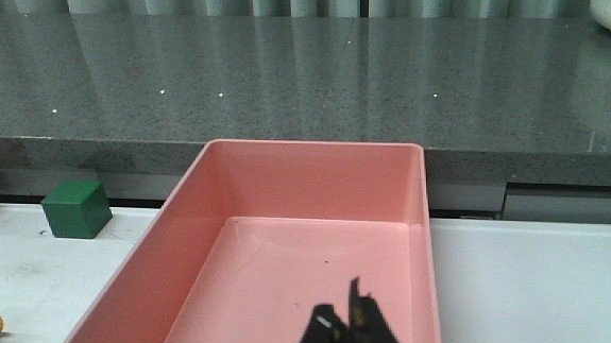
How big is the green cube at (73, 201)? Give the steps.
Physical size ≈ 7.3 cm
Edges: (67, 180), (86, 238)
Size in pixels = √((86 - 67)² + (238 - 180)²) = 61 px
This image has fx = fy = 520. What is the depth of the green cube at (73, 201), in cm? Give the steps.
Distance = focal length · physical size / size in pixels = 520 · 7.3 / 61 = 62.2 cm
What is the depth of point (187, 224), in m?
0.51
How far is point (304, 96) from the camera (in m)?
0.73
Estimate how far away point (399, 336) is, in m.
0.46
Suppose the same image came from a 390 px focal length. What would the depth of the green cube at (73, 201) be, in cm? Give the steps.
Distance = focal length · physical size / size in pixels = 390 · 7.3 / 61 = 46.7 cm
